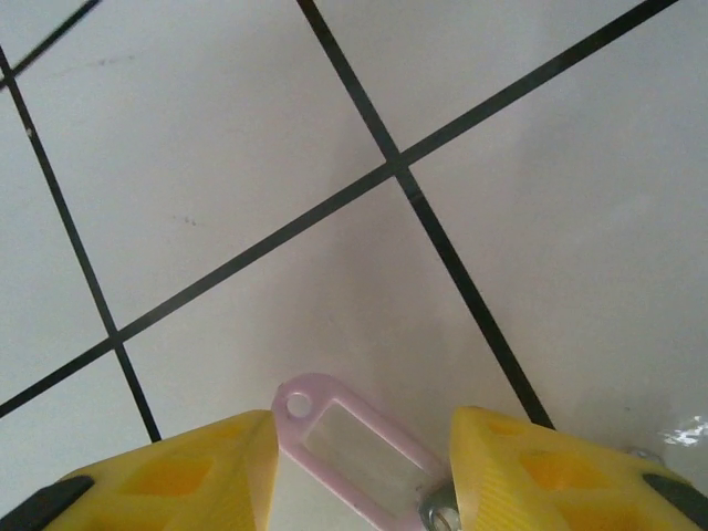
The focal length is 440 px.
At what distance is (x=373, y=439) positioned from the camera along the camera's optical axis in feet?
0.358

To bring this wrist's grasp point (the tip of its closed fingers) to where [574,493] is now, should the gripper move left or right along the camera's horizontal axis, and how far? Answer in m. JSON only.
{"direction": "right", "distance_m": 0.028}

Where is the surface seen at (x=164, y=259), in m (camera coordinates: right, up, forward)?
(-0.056, 0.003, 0.129)

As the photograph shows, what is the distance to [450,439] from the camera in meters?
0.094

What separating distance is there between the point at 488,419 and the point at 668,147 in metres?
0.069

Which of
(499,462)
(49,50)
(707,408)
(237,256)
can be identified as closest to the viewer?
(499,462)

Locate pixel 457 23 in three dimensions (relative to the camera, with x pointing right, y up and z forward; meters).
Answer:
(0.025, 0.060, 0.106)

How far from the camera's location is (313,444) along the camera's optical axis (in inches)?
4.48

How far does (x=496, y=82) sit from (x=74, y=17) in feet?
0.447

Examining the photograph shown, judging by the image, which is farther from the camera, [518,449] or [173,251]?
[173,251]

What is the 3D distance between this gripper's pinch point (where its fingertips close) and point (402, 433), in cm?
1.8

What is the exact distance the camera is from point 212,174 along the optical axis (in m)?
0.125

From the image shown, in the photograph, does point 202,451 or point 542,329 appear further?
point 542,329

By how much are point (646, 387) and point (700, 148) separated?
52 millimetres

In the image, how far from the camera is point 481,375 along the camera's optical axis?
102 millimetres

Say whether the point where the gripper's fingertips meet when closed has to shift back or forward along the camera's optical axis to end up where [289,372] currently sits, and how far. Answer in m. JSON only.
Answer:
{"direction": "forward", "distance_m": 0.023}

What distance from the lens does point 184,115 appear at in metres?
0.128

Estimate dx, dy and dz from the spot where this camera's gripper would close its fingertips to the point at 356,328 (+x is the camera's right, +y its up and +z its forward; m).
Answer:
(-0.001, 0.020, 0.018)

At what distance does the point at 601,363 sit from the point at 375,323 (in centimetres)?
5.2

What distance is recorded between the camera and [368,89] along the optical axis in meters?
0.112

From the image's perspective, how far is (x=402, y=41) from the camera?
0.110 metres

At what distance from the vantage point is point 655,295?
0.092 m

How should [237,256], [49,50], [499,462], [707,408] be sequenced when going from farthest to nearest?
[49,50], [237,256], [707,408], [499,462]

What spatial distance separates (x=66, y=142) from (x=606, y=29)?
157 mm

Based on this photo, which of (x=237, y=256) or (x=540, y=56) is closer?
(x=540, y=56)

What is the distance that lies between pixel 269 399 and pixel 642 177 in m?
0.104

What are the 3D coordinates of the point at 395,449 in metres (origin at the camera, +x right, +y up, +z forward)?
(0.010, -0.044, 0.107)
